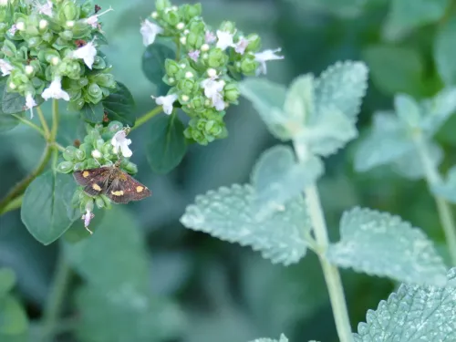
0.03 m of clearance, enough for the oval green leaf at (48,206)? (yes/no) Answer: yes
length the flower cluster at (95,158) please
Measure in m. A rough figure will do. Number only. Answer: 0.02
